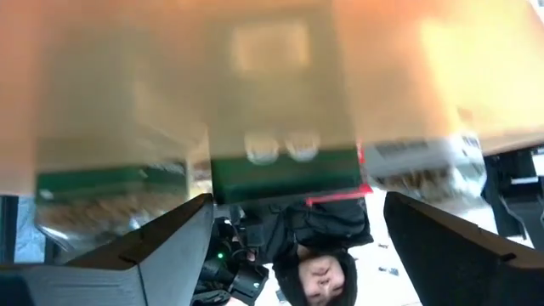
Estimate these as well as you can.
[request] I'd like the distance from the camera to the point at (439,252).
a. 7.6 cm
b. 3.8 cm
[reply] a
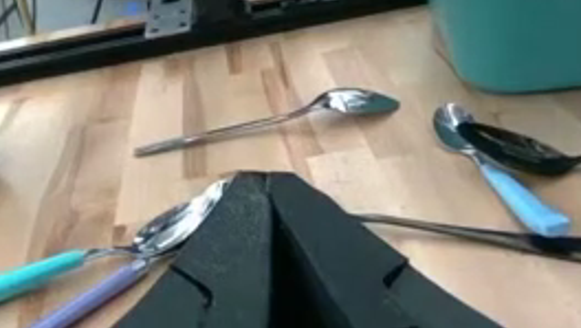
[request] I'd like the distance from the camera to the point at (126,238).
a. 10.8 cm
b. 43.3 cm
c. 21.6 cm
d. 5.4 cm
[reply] b
